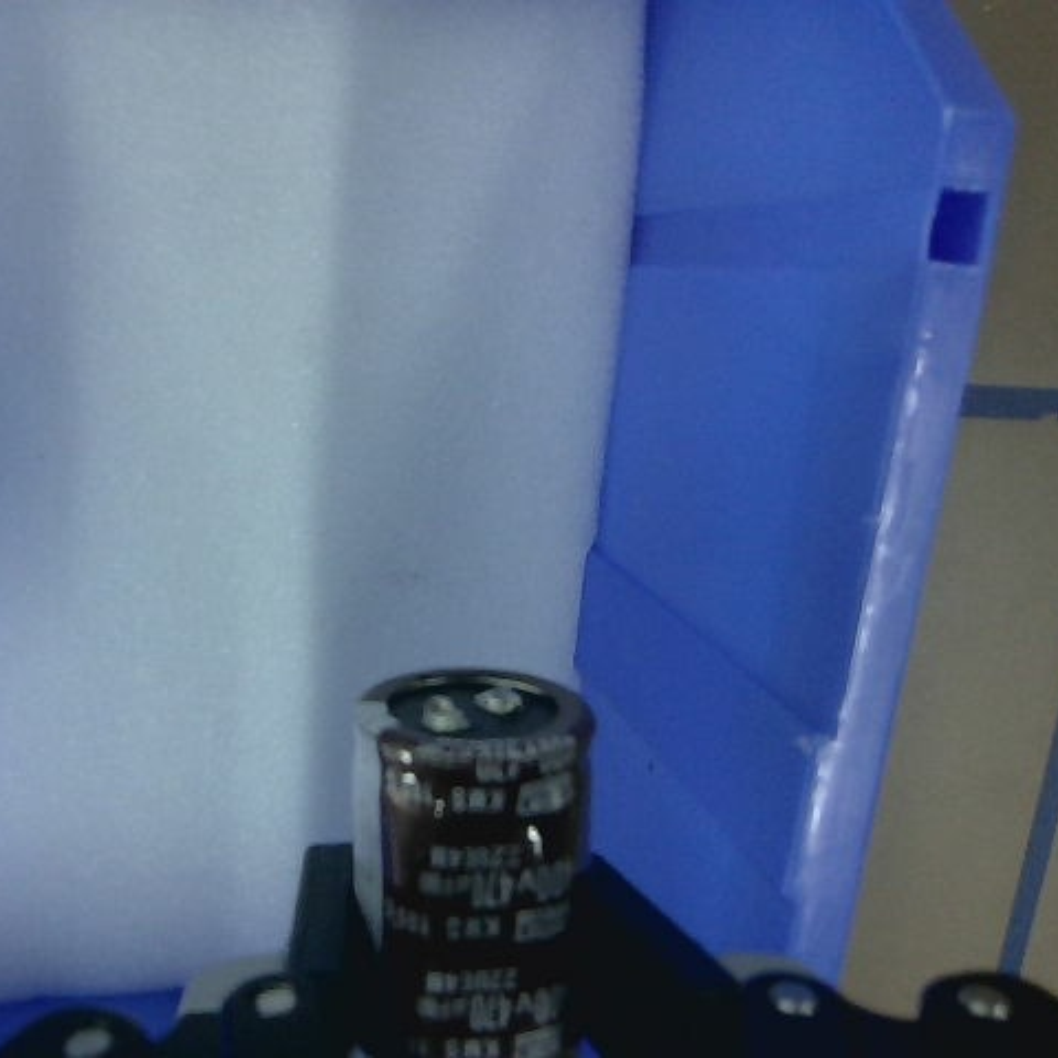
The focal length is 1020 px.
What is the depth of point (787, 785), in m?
0.21
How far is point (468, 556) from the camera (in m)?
0.29
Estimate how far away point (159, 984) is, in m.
0.31
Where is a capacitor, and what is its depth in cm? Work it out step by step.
Location: (470, 754)
Edges: (355, 864), (583, 864)
Size in pixels = 583 - 355 = 228 px
Actual size: about 2.9 cm
Depth = focal length * actual size / size in pixels = 1020 * 2.9 / 228 = 13.0 cm
